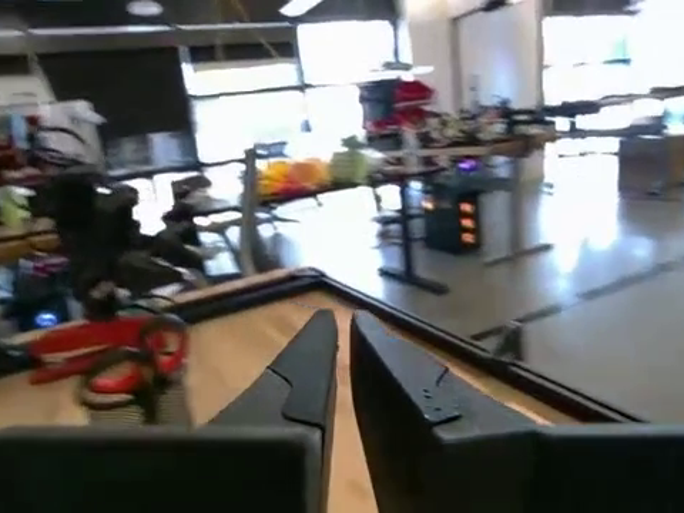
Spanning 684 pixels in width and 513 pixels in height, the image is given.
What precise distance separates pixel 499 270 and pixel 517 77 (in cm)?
202.2

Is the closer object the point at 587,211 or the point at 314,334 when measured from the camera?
the point at 314,334

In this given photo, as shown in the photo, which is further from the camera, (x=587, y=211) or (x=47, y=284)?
(x=587, y=211)

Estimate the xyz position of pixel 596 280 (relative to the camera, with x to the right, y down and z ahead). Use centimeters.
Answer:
(151.5, 14.0, 287.7)

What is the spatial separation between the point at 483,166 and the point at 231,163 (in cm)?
248.8

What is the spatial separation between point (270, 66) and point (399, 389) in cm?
506.4

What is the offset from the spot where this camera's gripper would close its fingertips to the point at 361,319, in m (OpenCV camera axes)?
(0.002, -0.004, -0.010)

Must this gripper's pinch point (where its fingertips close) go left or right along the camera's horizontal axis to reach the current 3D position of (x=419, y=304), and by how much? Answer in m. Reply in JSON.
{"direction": "right", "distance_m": 0.461}

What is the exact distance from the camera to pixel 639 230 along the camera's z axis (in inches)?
148.38

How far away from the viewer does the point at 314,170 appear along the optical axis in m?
2.413

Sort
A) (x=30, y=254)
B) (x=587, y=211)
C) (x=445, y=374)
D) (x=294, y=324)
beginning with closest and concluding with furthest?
(x=445, y=374), (x=294, y=324), (x=30, y=254), (x=587, y=211)

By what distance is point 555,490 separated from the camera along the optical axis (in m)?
0.038

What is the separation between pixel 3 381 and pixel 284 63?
4644 mm

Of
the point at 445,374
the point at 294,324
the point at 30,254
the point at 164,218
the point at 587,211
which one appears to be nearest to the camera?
the point at 445,374

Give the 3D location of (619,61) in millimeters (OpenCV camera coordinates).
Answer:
(2390, -1684, 4147)

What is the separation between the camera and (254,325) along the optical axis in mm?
709

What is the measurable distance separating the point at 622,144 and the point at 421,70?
208.5cm

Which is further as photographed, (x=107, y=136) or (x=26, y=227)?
(x=107, y=136)

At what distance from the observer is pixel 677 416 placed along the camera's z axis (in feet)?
5.342

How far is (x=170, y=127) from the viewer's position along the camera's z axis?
4.466 metres

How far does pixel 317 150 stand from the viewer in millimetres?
2508

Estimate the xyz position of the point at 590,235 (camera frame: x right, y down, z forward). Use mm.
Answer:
(1936, -162, 3756)

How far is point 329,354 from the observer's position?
81 millimetres

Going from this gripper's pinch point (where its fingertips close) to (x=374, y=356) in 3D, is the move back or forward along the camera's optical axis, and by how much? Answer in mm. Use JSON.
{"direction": "back", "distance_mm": 29}

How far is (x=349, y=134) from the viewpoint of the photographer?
2.416 metres

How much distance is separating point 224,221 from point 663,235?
322.6 cm

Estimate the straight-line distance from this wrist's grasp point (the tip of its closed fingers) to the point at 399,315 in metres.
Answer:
0.550
